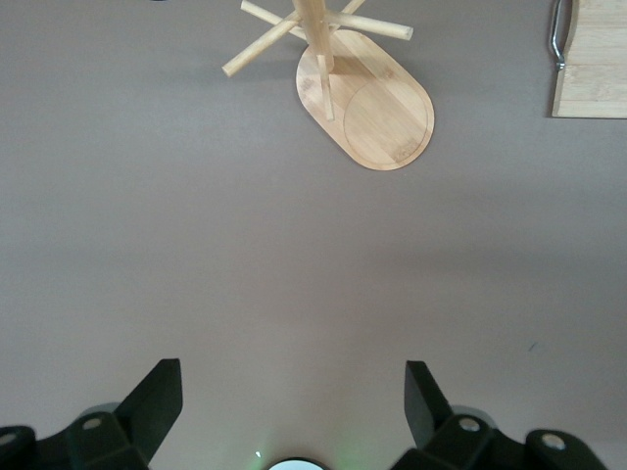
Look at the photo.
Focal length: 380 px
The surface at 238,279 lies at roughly 62.5 centimetres from the camera.
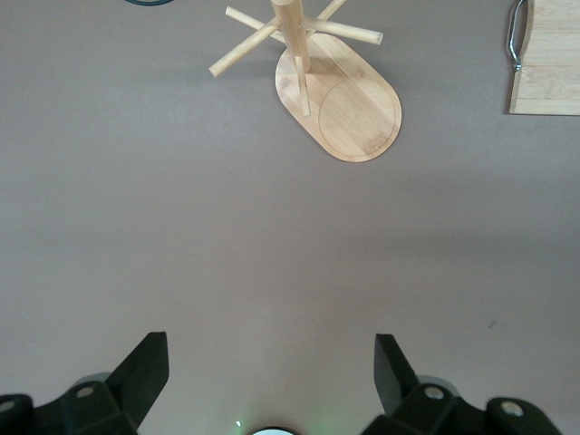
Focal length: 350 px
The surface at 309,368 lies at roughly 66.2 centimetres from the camera.
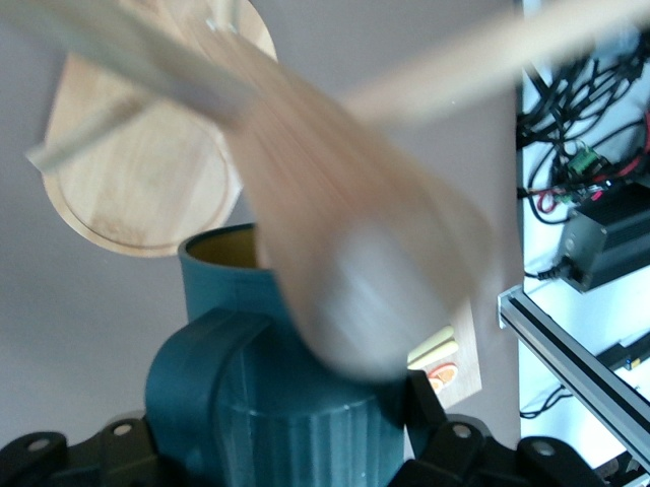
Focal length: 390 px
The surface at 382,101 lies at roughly 34.3 centimetres from the camera.
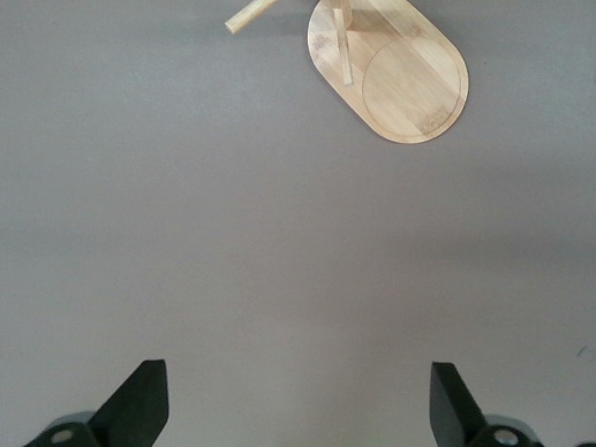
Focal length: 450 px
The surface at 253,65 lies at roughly 56.8 centimetres from the camera.
